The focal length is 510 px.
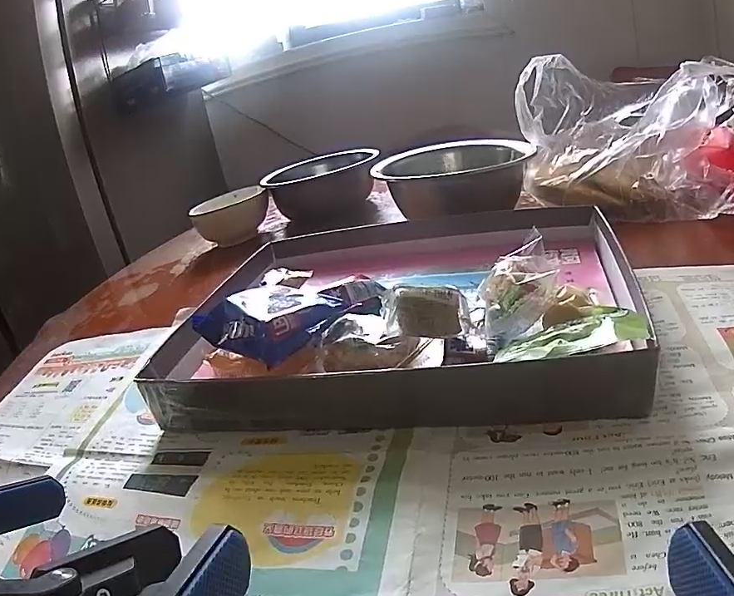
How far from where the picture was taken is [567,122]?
472mm

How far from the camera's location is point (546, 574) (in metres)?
0.16

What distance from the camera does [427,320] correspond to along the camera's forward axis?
10.17 inches

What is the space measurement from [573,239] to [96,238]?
96.3 centimetres

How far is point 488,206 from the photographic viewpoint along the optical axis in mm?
481

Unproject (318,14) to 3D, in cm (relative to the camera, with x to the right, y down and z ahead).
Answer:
(-18.4, -87.9, 140.8)

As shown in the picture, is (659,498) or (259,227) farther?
(259,227)

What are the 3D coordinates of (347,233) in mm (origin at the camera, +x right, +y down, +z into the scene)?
(-18, -59, 467)

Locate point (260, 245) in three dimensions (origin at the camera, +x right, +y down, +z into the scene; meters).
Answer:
(-0.138, -0.069, 0.650)

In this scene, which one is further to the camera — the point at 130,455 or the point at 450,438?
the point at 130,455

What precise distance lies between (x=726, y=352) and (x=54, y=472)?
17.64 inches

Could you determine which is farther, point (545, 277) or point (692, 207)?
point (692, 207)

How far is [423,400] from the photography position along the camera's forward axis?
0.25 metres

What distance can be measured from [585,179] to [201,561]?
1.550ft

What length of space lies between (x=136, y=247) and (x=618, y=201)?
1.03 metres

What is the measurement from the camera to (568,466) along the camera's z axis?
20.6 cm

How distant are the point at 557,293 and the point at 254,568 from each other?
0.684ft

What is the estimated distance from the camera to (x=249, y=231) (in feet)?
2.22

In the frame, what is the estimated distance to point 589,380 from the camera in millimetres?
218

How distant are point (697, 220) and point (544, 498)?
1.273 ft

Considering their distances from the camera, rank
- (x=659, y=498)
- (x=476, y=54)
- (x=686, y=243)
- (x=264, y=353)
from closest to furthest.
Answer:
(x=659, y=498) < (x=264, y=353) < (x=686, y=243) < (x=476, y=54)

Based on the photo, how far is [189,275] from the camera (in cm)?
61.5

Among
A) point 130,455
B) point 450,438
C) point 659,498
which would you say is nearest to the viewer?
point 659,498
